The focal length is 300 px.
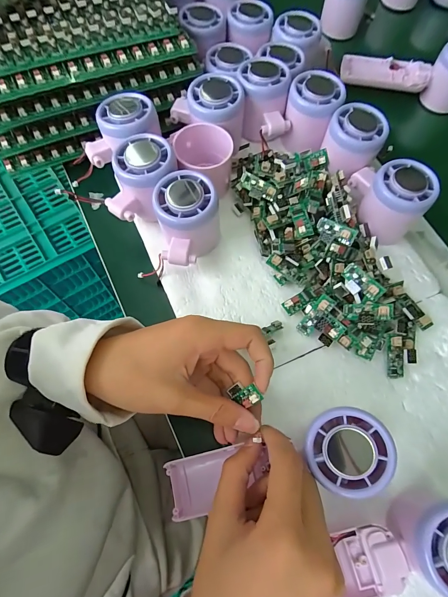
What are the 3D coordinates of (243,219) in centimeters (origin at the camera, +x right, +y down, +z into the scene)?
(2.1, -7.8, 32.8)

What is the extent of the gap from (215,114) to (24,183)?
68.2 cm

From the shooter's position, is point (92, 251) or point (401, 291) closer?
point (401, 291)

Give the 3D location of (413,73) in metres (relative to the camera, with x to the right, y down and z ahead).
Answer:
(0.239, -0.275, 0.418)

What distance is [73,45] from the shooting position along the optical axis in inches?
12.84

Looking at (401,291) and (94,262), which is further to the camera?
(94,262)

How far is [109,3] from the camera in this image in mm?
349

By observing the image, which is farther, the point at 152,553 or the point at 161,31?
the point at 161,31

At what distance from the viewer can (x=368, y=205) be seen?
30.6 cm

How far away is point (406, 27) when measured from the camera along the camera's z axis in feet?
1.82

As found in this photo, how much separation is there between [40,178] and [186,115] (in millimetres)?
615

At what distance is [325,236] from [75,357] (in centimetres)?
23.2

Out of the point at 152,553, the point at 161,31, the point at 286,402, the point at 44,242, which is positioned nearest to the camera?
the point at 286,402

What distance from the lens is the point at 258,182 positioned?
0.31 metres

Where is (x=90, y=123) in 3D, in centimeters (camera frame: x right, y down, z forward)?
(-14.0, -17.9, 35.3)

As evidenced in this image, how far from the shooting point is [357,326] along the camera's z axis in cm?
26.6

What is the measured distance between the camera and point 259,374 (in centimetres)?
21.6

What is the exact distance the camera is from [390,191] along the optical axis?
28.0cm

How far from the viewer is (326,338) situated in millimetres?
261

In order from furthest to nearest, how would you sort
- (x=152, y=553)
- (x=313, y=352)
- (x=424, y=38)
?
(x=424, y=38) → (x=152, y=553) → (x=313, y=352)

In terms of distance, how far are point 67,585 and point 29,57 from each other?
0.45m

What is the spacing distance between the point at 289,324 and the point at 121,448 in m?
0.23

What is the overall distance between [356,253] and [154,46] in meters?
0.28
